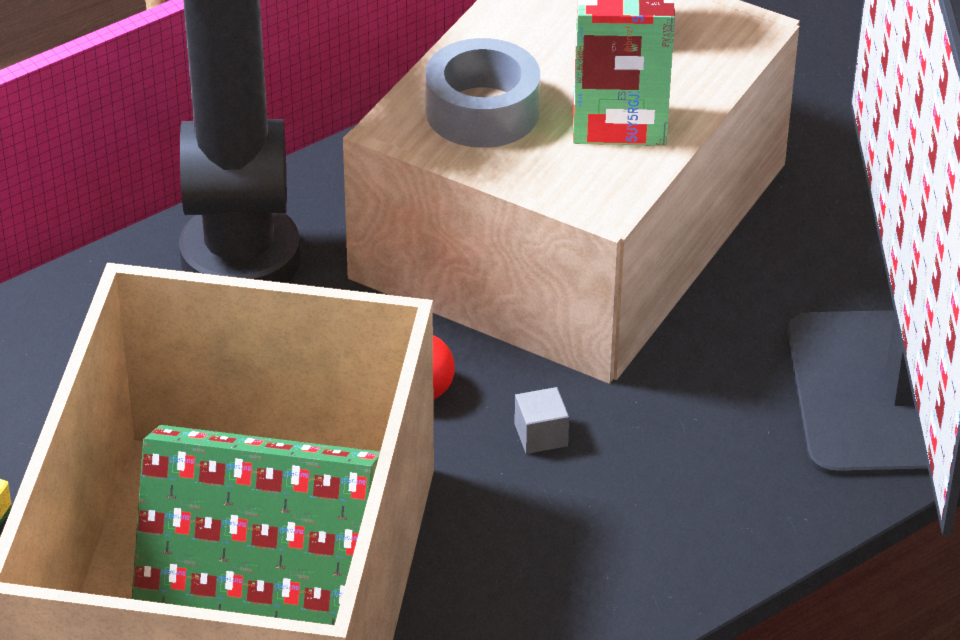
The direct distance between the surface at (304, 233) and the box near (248, 523) works out to 0.52 metres.
Seen from the camera, of the surface at (900, 629) and the box near (248, 523) the further one is the surface at (900, 629).
Going straight from the monitor near (922, 265) to the surface at (900, 629) covers 1.09 metres.
Looking through the camera, the monitor near (922, 265) is about 2.50 metres away.
Looking through the camera, the surface at (304, 233) is about 2.91 metres away.
Looking through the camera, the surface at (247, 285) is about 2.53 metres away.
The distance from the camera to the surface at (937, 8) is 2.41 metres.
In this image, the depth of the surface at (675, 327) is roughly 2.81 metres.
